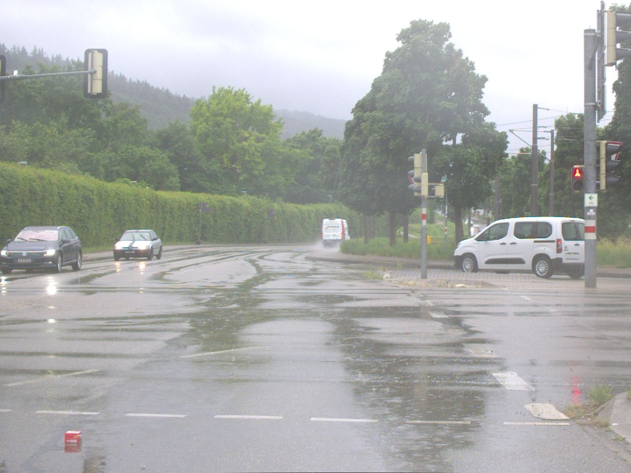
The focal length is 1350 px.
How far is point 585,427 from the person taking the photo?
9878 mm

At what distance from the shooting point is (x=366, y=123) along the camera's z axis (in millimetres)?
64208

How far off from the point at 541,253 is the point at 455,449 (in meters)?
31.0

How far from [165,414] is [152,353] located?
4.95 metres

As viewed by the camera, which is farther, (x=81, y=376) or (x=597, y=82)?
(x=597, y=82)

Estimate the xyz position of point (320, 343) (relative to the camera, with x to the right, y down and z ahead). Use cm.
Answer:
(6, 129, 1639)

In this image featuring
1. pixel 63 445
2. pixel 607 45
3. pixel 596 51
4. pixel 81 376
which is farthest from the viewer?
pixel 596 51

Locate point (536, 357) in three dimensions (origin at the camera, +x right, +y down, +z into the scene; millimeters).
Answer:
(2443, 1324, 14884)

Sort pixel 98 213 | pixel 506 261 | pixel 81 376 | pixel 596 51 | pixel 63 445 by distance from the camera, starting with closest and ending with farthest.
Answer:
pixel 63 445 < pixel 81 376 < pixel 596 51 < pixel 506 261 < pixel 98 213

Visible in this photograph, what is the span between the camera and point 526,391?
12.0 meters

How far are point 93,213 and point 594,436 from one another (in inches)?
2549

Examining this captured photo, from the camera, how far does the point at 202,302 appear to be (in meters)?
24.7

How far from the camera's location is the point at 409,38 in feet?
179

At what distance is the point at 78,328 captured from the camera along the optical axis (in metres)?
18.6

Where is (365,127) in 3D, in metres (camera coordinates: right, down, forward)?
(2.39, -5.17, 64.61)

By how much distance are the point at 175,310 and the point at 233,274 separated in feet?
51.4

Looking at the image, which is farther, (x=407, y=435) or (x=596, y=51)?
(x=596, y=51)

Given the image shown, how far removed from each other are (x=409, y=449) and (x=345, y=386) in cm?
333

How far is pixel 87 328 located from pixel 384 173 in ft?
119

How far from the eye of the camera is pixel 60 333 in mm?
17703

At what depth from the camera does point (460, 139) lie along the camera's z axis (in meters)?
55.5

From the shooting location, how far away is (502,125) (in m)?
55.1

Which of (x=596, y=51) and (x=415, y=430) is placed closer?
(x=415, y=430)
